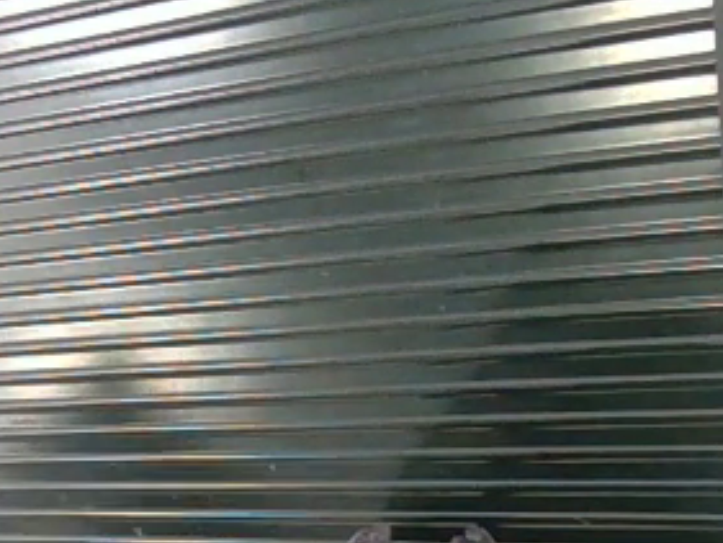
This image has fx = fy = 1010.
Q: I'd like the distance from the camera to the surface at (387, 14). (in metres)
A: 0.138 m.
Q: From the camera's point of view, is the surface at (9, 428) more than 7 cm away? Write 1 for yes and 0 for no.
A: 1
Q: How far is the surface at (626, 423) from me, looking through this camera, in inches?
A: 5.2 in.
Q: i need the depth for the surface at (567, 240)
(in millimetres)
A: 133 mm.
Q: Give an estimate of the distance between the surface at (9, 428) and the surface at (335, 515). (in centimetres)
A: 6.1 cm.
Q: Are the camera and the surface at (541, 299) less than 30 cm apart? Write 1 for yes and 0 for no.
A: 1
